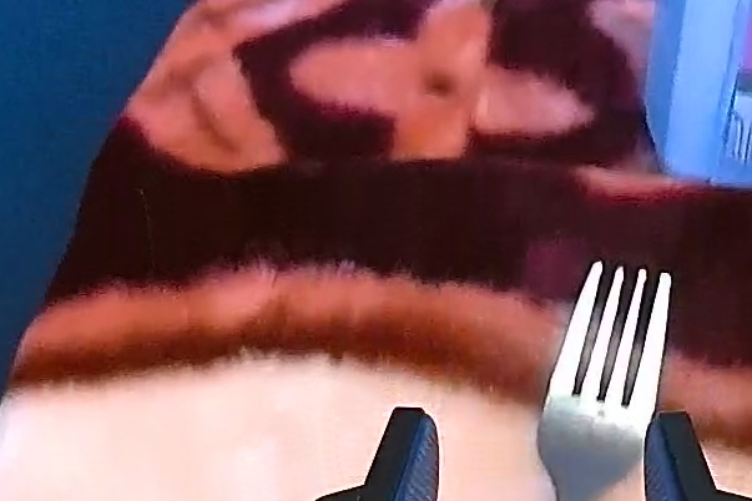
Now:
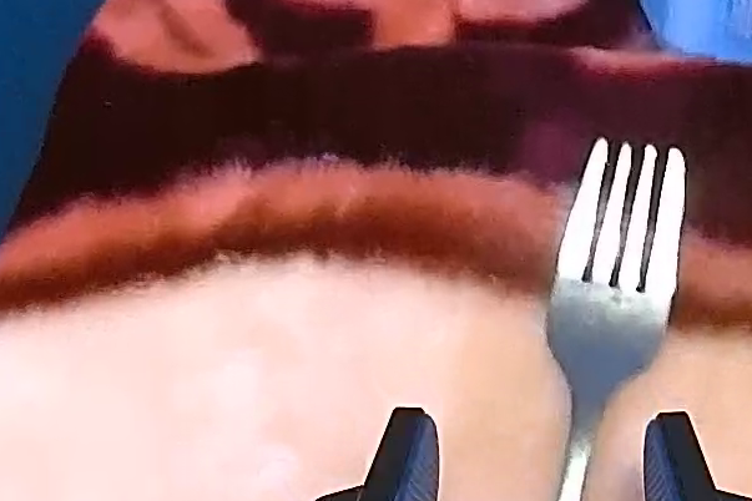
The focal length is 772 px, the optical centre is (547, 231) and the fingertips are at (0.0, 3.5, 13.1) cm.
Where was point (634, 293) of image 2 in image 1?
[618, 408]
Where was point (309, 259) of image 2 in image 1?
[325, 360]
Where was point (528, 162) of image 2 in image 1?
[529, 280]
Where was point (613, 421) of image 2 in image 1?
out of view
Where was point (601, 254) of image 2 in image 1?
[591, 371]
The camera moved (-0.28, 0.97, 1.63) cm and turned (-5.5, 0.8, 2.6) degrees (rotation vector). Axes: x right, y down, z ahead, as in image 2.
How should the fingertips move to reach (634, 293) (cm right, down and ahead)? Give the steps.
Match in image 1: (618, 408)
Lens distortion: too large to triangulate
Estimated depth ≈ 15.4 cm
Right of the camera = (x - centre x) · depth / focal length = (634 - 547) · 15.4 / 772 = 1.7 cm
Down from the camera = (y - centre y) · depth / focal length = (293 - 231) · 15.4 / 772 = 1.2 cm
Offset = (right, down, depth) - fingertips = (1.7, 1.2, 15.4) - (0.0, 3.5, 13.1) = (1.7, -2.3, 2.3) cm
Would closing now pinch that exact spot? no
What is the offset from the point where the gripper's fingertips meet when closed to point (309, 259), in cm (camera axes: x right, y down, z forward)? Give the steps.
Match in image 1: (325, 360)
Lens distortion: too large to triangulate
Estimated depth ≈ 15.8 cm
Right of the camera = (x - centre x) · depth / focal length = (309 - 547) · 15.8 / 772 = -4.9 cm
Down from the camera = (y - centre y) · depth / focal length = (259 - 231) · 15.8 / 772 = 0.6 cm
Offset = (right, down, depth) - fingertips = (-4.9, 0.6, 15.8) - (0.0, 3.5, 13.1) = (-4.9, -2.9, 2.7) cm
Would closing now pinch that exact spot? no
